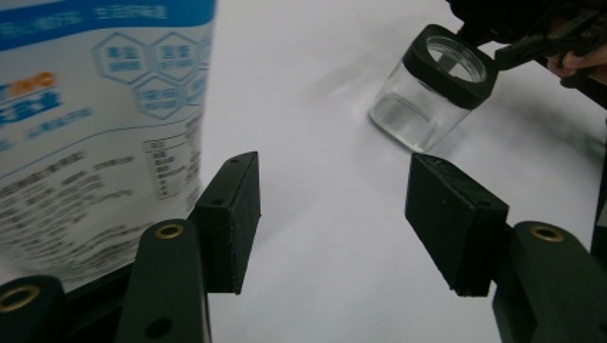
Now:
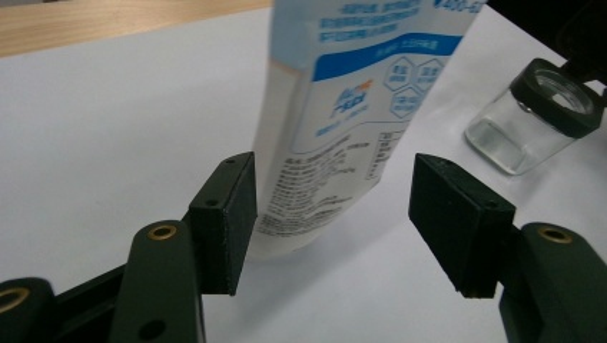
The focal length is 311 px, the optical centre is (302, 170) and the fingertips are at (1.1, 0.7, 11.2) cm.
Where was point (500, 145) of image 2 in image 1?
[408, 121]
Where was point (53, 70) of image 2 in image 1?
out of view
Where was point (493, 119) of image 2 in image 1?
[400, 93]
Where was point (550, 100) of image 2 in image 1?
[443, 73]
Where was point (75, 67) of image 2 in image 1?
out of view
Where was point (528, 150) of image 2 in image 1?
[438, 123]
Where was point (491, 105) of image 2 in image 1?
[390, 79]
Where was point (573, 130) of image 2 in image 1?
[468, 102]
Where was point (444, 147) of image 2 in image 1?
[346, 132]
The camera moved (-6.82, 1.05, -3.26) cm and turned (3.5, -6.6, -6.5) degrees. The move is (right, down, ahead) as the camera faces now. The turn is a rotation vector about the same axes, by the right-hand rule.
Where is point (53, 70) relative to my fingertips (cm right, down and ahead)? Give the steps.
Match in image 1: out of view, so can't triangulate
Estimated depth ≈ 23.9 cm
Right of the camera ≈ -19.3 cm
Down from the camera ≈ -7.8 cm
From the fingertips = (right, down, depth) − fingertips = (-19.3, -7.8, 23.9) − (1.1, 0.7, 11.2) = (-20.4, -8.5, 12.7) cm
If I closed now, would that point be between the fingertips? no
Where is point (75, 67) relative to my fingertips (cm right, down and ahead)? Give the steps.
Match in image 1: out of view, so can't triangulate
Estimated depth ≈ 24.6 cm
Right of the camera ≈ -18.2 cm
Down from the camera ≈ -8.3 cm
From the fingertips = (right, down, depth) − fingertips = (-18.2, -8.3, 24.6) − (1.1, 0.7, 11.2) = (-19.3, -9.0, 13.4) cm
If I closed now, would that point be between the fingertips? no
